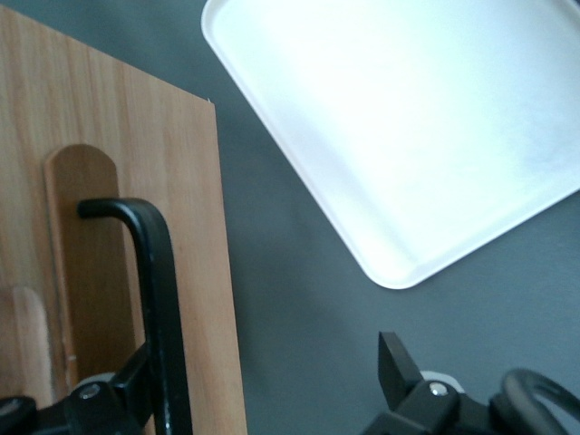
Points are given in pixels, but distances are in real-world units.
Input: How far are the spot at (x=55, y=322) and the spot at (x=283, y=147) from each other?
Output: 0.300 m
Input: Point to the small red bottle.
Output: small red bottle not visible
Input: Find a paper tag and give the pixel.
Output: no paper tag visible
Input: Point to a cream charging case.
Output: not in frame
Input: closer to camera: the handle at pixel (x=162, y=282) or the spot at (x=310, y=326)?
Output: the handle at pixel (x=162, y=282)
